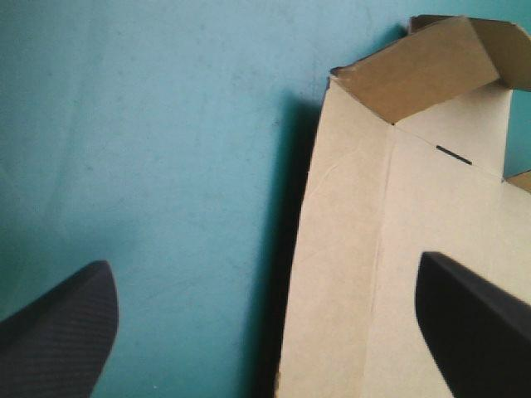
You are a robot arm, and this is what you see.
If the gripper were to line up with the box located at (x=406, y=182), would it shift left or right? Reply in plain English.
To center on the box located at (x=406, y=182), the arm must translate right.
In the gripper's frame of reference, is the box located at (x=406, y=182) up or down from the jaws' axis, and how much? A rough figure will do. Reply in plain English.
For the arm to point straight at the box located at (x=406, y=182), its up/down shift in the tool frame is 0.06 meters down.
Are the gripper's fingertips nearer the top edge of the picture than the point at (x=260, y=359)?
Yes.
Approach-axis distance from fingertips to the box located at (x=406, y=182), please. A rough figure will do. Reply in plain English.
The forward offset of the box located at (x=406, y=182) from the gripper's fingertips along the gripper's pointing direction is 0.23 meters.
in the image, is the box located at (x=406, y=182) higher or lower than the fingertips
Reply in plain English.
The box located at (x=406, y=182) is higher in the image.
